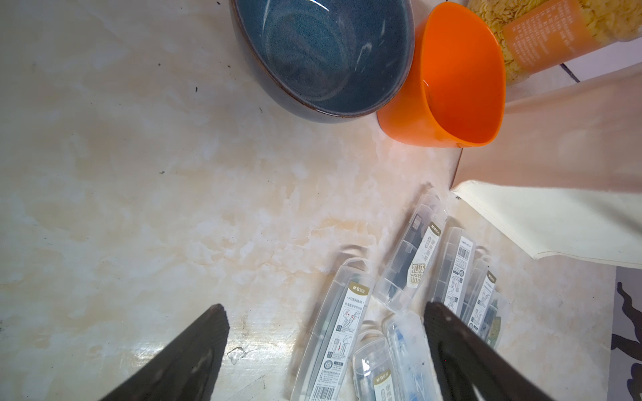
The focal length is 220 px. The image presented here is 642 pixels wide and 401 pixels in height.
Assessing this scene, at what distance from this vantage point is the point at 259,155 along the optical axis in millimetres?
195

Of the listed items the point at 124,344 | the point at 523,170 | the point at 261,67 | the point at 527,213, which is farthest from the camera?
the point at 527,213

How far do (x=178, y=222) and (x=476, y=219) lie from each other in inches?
13.99

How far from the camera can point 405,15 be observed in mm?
179

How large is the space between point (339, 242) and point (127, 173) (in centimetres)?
17.9

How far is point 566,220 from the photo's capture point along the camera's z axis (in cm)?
24.8

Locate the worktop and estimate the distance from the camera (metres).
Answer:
[139,173], 0.160 metres

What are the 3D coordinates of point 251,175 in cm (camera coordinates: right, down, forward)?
(-6.2, -1.4, 19.1)

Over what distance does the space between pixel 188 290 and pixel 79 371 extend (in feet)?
0.24

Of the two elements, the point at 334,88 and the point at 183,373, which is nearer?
the point at 183,373

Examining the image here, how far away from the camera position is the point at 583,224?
239mm

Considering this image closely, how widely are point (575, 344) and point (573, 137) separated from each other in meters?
0.47

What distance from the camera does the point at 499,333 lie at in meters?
0.30

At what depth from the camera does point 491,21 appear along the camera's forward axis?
0.27 meters

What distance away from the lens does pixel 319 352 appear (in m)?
0.20

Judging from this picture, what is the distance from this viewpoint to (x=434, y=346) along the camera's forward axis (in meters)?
0.09

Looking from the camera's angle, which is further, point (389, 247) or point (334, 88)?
point (389, 247)

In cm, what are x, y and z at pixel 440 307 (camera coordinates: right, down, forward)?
(4.6, 4.2, 8.8)
